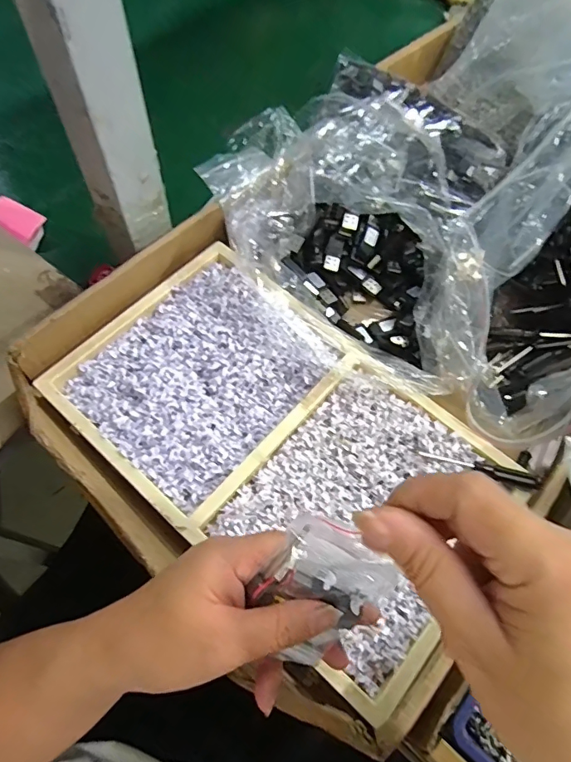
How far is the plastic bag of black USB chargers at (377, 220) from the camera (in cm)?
38.3
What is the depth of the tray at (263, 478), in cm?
34.8
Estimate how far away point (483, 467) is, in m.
0.34
